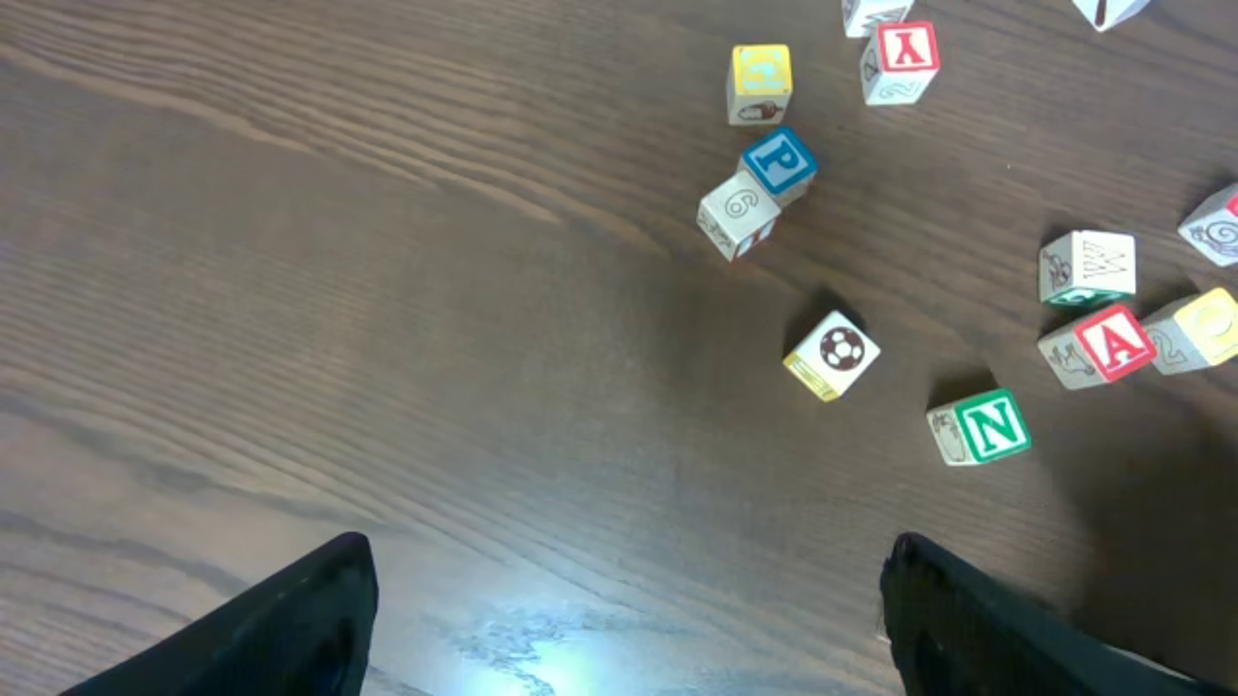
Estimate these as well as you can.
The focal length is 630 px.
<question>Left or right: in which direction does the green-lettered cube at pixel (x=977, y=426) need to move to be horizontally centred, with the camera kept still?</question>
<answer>left</answer>
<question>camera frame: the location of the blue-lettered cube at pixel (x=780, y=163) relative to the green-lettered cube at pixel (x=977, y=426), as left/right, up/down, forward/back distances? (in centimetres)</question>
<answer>left: 8.5, up: 13.2, forward: 3.0</answer>
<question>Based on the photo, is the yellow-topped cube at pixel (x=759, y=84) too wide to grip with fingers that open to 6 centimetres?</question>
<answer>no</answer>
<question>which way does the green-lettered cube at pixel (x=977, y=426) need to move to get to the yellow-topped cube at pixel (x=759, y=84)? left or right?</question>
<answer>left</answer>
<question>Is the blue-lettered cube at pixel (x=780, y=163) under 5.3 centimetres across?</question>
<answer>yes</answer>
